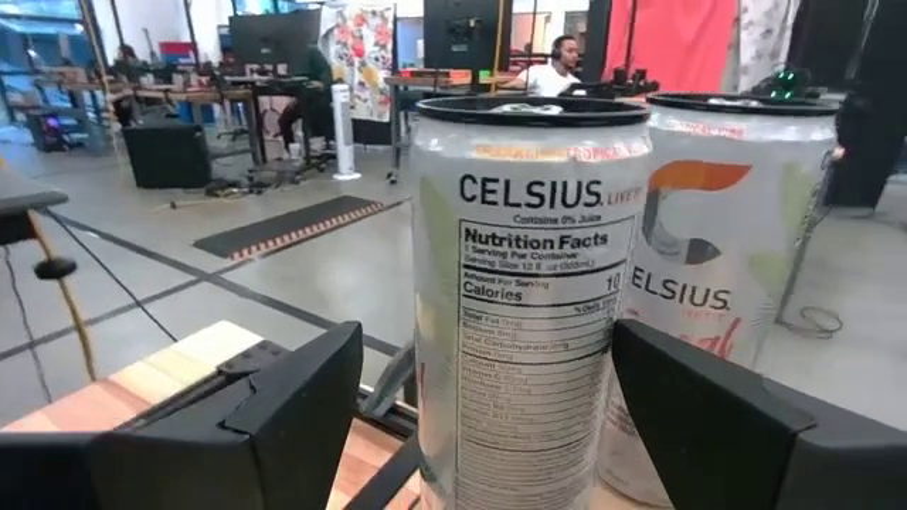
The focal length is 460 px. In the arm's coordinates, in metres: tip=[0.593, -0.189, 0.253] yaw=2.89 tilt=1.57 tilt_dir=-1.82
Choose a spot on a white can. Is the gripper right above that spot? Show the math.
White can: at (527, 296)
Spot straight below the gripper: (493, 336)
Error right in the image ≈ 0.007 m
Error up in the image ≈ -0.010 m, after correcting for the viewing angle (in raw pixels, the point is above the landing spot)
Image right, in the arm's axes = (cos(yaw), sin(yaw)) = (cos(2.89), sin(2.89)) = (-0.969, 0.249)
Image up, in the arm's axes = (-sin(yaw), cos(yaw)) = (-0.249, -0.969)
Move = error right × image right + error up × image up = 0.007 × (-0.969, 0.249) + (-0.010) × (-0.249, -0.969) = (-0.004, 0.011) m
New position = tip + move = (0.593, -0.189) + (-0.004, 0.011) = (0.589, -0.178) m
Length of the move = √((-0.004)² + 0.011²) = 0.012 m
Lined up (within 0.02 m)? 0.012 < 0.02, so yes
